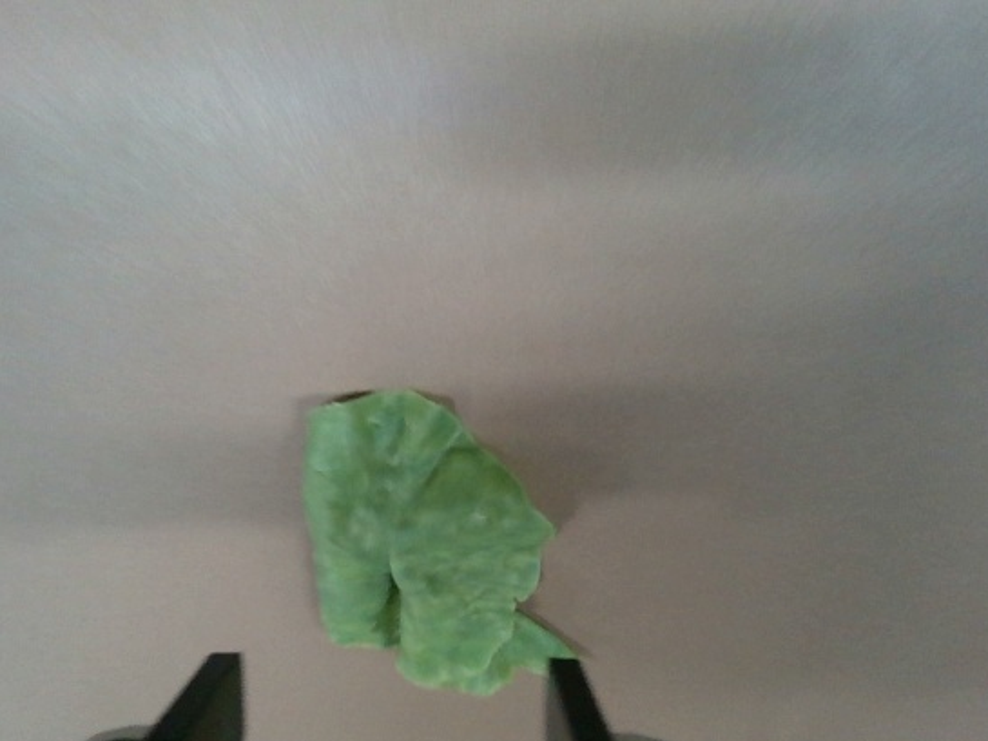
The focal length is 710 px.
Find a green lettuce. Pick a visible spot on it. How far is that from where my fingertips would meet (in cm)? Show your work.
Where the fingertips would meet: pixel (394, 708), depth: about 16.4 cm
Green lettuce: pixel (426, 533), depth: about 23.5 cm
Forward = object depth - fingertip depth = 23.5 - 16.4 = 7.1 cm
Right of the fingertips: about 0.6 cm
Down from the fingertips: about -3.2 cm
Distance = sqrt(forward^2 + right^2 + down^2) = sqrt(7.1^2 + 0.6^2 + (-3.2)^2) = 7.8 cm
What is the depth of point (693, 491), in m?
0.243
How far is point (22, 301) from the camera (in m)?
0.232
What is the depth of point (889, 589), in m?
0.252
